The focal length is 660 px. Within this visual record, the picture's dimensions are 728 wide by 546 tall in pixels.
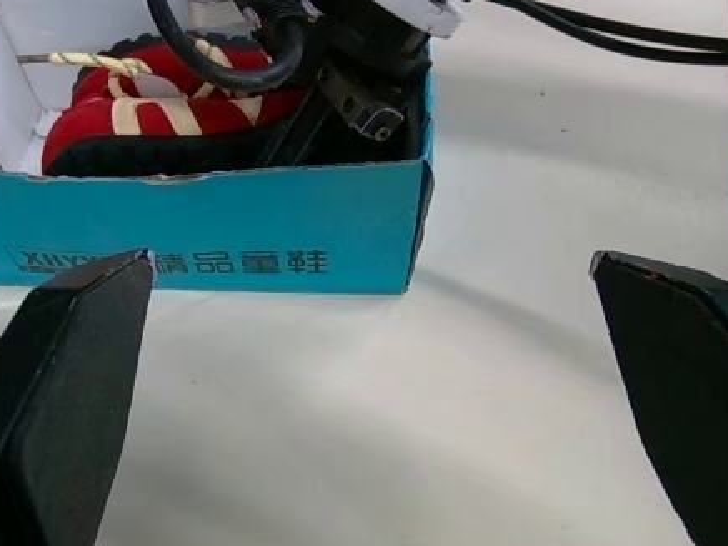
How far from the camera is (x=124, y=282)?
0.294ft

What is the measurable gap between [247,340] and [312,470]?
66mm

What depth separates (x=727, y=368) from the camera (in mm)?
73

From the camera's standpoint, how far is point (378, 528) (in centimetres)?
24.8

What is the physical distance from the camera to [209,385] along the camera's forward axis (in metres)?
0.279

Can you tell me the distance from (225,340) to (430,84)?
0.469 ft

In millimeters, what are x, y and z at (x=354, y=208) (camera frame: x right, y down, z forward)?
(-4, -25, 256)

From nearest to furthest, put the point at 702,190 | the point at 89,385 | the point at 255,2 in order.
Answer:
the point at 89,385
the point at 255,2
the point at 702,190

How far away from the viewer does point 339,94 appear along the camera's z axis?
0.260 metres

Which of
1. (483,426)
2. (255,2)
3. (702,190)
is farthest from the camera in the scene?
(702,190)

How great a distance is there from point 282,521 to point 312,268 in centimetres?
10.5

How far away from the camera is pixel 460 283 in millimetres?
316

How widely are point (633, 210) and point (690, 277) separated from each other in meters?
0.283

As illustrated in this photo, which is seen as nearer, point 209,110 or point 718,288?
point 718,288

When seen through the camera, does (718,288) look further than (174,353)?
No

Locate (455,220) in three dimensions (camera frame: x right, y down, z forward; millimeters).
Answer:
(46, -27, 338)

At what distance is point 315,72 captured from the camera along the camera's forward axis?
10.14 inches

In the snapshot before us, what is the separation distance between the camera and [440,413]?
0.909ft

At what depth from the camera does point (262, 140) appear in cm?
27.6

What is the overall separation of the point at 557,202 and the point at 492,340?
0.095 meters

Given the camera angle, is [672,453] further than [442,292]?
No

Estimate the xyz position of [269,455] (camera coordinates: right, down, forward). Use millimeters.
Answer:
(-38, 72, 262)
